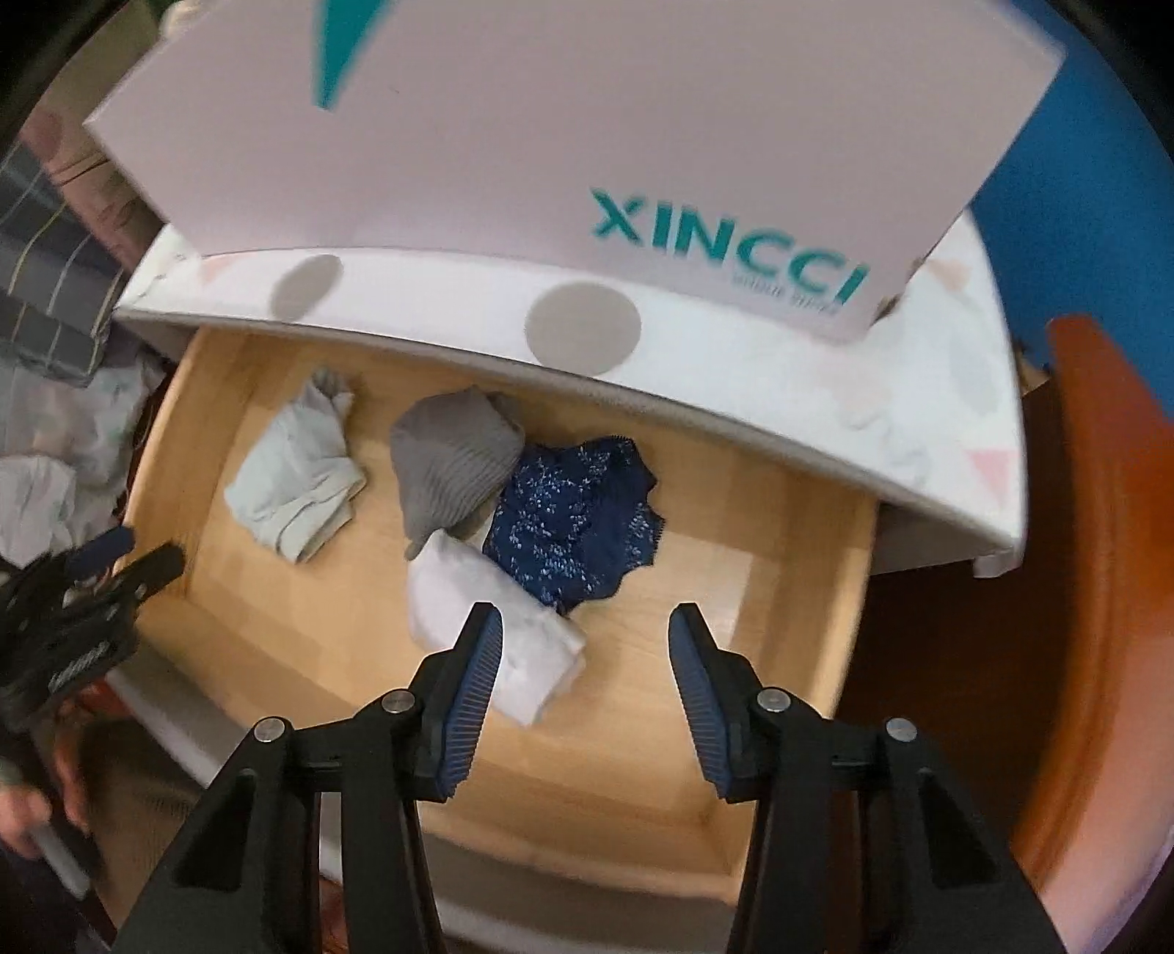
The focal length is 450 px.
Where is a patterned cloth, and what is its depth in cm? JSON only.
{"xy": [577, 521], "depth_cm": 22.2}
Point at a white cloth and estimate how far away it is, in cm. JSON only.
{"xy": [295, 485], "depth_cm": 23.5}
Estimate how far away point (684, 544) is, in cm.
24.9
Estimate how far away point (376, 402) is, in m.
0.28
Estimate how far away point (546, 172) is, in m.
0.09
